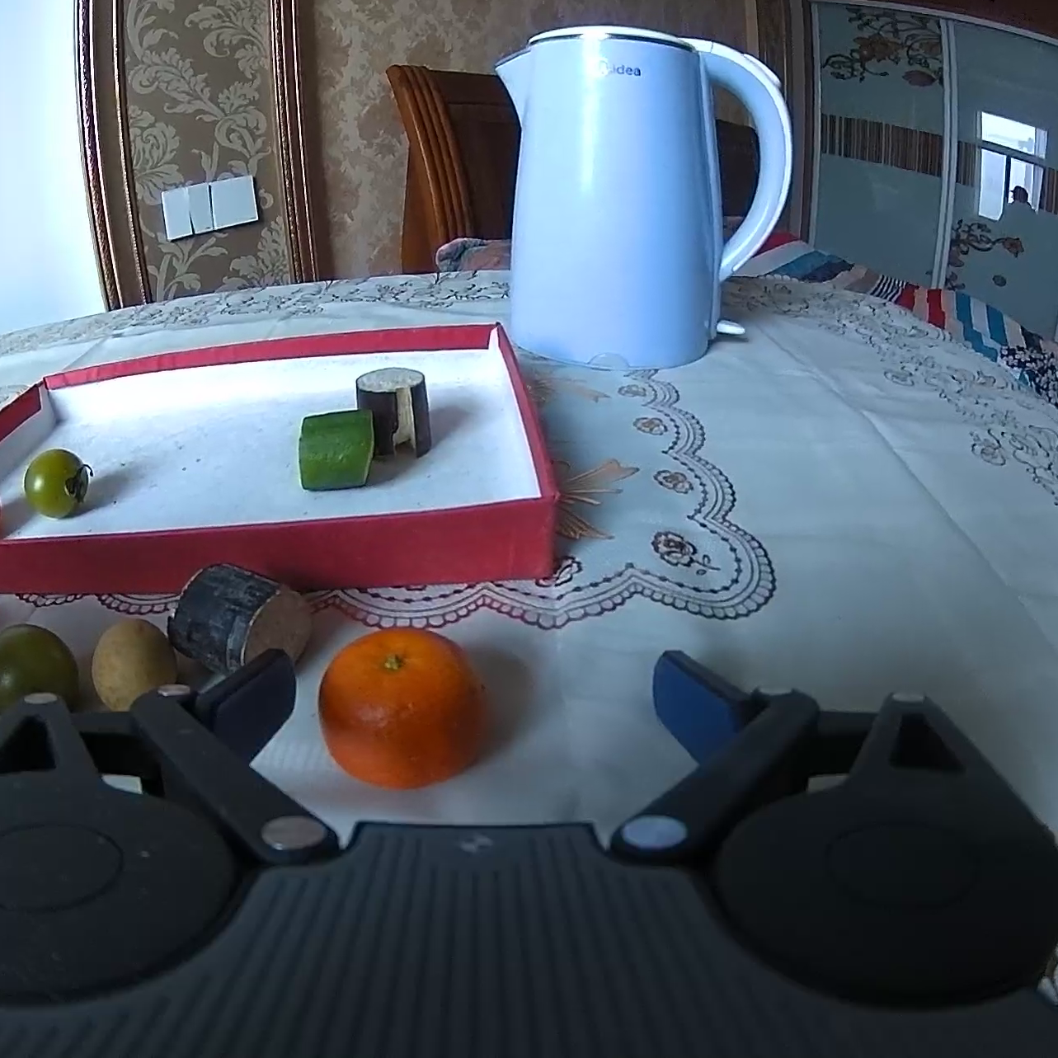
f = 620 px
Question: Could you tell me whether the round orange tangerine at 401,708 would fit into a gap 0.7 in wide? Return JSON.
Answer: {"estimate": false}

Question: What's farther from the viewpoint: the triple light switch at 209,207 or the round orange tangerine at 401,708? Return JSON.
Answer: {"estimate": "triple light switch"}

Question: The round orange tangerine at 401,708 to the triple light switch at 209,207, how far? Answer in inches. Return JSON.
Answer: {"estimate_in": 42.8}

